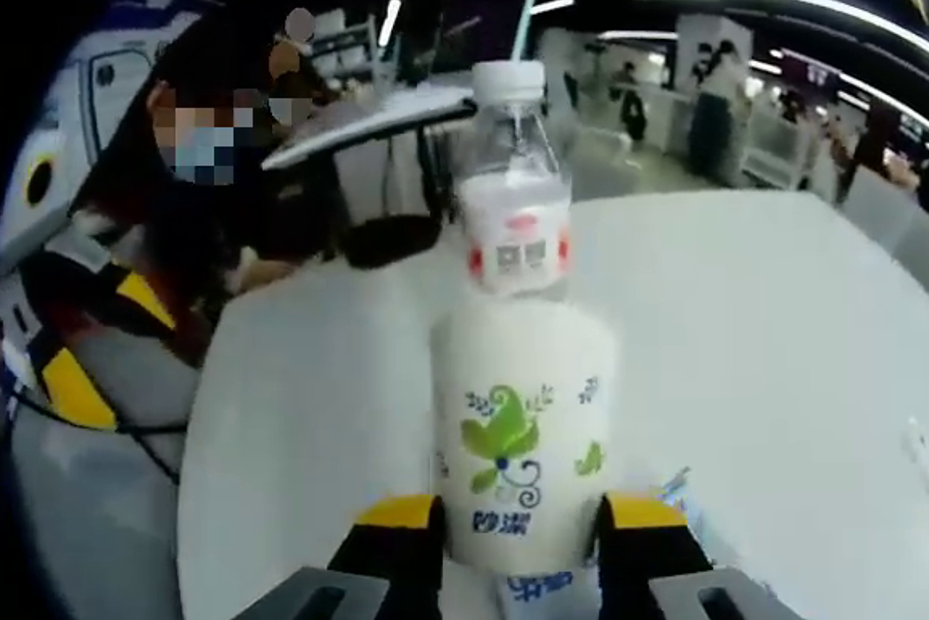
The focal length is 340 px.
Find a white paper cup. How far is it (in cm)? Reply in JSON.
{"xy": [524, 367], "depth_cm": 9.5}
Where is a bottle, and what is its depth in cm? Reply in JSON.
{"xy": [514, 182], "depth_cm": 13.8}
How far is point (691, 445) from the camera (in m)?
0.18
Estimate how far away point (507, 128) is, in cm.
12.7
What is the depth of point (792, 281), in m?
0.29
